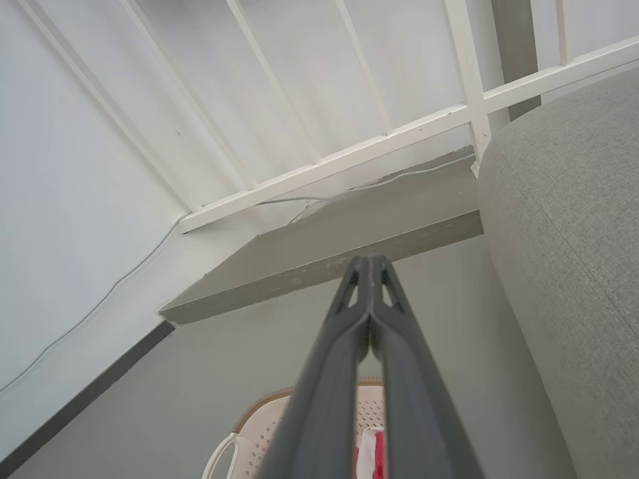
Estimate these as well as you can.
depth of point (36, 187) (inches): 30.9
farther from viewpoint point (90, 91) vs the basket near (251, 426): point (90, 91)
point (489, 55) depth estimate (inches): 32.6
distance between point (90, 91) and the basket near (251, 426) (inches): 31.1
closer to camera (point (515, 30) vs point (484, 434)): point (484, 434)
